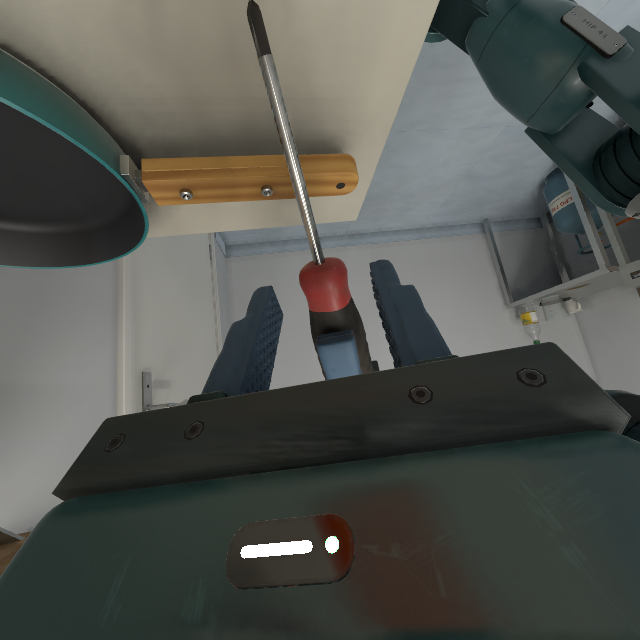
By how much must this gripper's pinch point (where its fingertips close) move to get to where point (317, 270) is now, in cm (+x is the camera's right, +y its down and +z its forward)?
(-0.3, -1.0, -0.3)

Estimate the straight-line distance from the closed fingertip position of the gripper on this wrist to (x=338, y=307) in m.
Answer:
0.01

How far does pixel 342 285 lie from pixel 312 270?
0.059 ft

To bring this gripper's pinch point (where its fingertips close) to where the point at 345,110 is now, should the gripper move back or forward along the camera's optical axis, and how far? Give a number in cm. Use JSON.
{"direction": "forward", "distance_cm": 6.8}

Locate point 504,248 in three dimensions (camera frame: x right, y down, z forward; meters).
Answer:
(1.415, -0.548, 2.203)

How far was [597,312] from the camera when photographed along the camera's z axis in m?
1.97

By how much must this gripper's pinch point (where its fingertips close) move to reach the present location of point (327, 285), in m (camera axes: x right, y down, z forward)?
(0.002, -0.002, -0.003)

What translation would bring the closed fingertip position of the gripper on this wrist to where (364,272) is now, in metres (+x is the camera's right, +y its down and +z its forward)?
(0.316, -0.323, 1.900)

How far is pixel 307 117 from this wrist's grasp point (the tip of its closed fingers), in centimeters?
15.7

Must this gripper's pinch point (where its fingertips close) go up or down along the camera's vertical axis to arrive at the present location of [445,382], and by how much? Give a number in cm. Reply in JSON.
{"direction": "down", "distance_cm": 2.9}

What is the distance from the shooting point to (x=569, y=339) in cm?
207.8

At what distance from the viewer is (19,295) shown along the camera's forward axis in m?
0.39

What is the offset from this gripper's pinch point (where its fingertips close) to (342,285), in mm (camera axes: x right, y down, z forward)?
(10, -3, 2)

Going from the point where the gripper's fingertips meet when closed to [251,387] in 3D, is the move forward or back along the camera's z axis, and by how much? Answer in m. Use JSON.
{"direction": "back", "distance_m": 0.052}

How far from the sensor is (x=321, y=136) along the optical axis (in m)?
0.24

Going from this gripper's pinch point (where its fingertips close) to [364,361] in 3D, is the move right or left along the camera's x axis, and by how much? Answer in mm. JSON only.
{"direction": "right", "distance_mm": 26}

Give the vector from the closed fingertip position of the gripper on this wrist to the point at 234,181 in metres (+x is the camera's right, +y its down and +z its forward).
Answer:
(-0.065, -0.087, 0.060)

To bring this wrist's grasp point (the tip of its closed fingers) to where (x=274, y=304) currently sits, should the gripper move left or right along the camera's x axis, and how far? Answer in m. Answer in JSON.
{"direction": "left", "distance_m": 0.025}

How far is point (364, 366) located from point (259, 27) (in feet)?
0.54

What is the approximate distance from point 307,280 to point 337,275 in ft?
0.05
